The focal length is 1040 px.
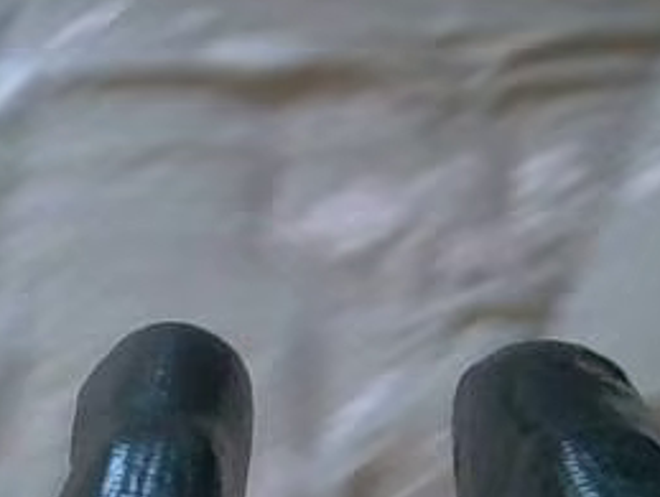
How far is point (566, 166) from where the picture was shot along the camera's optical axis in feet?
1.98

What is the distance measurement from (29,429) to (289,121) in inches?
10.12

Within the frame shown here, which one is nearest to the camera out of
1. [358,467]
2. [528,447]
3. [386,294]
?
[528,447]

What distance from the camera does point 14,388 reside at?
17.10 inches

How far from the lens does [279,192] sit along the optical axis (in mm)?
561

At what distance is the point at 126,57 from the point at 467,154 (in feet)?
0.69

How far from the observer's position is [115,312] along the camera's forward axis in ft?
1.56

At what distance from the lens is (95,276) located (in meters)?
0.49

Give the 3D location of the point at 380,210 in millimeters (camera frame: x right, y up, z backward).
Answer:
(27, 19, -560)

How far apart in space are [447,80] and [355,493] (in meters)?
0.32

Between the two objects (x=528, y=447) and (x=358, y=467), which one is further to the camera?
(x=358, y=467)

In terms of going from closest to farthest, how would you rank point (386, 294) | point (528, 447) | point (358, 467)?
point (528, 447) < point (358, 467) < point (386, 294)

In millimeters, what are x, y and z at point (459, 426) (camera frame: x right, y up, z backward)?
(13, -18, -106)

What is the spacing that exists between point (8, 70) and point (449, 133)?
0.26 meters

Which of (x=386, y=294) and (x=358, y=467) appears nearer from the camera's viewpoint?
(x=358, y=467)

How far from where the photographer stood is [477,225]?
560 millimetres

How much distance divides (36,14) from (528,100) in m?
0.31

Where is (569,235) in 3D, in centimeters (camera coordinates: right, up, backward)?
(12.7, 0.6, -56.0)

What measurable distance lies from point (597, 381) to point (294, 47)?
584mm

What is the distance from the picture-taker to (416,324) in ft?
1.63

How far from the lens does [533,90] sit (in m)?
0.65

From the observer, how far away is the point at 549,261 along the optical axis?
1.782 feet
